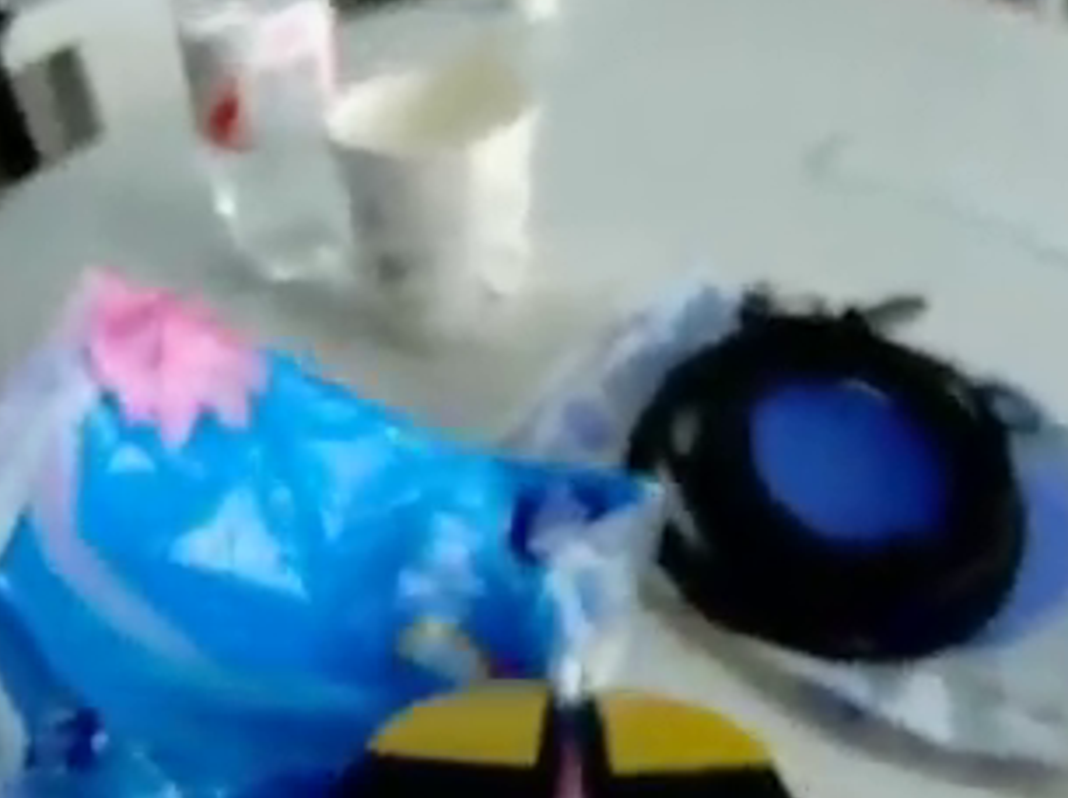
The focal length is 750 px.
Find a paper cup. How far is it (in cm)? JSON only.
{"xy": [460, 271], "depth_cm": 22.9}
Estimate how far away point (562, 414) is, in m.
0.21
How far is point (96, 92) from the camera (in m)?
1.47
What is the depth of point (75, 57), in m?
1.38
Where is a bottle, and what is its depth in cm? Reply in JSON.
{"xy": [257, 12], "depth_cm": 22.2}
